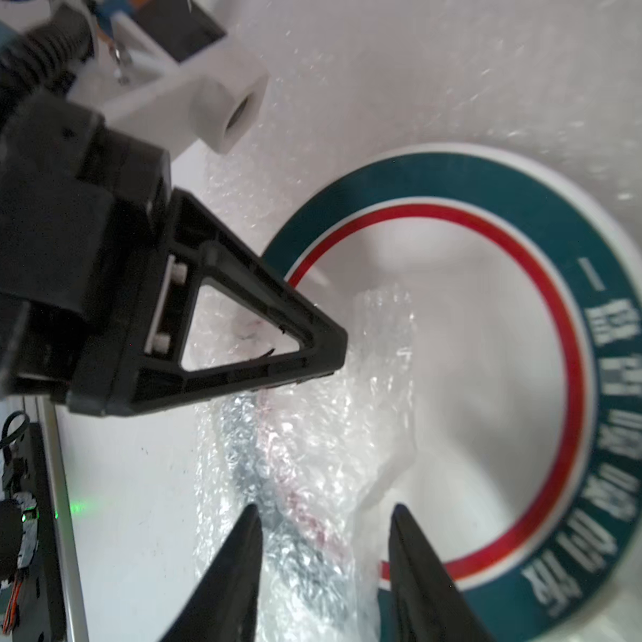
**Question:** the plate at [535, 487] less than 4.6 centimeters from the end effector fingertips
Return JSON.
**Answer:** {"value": false}

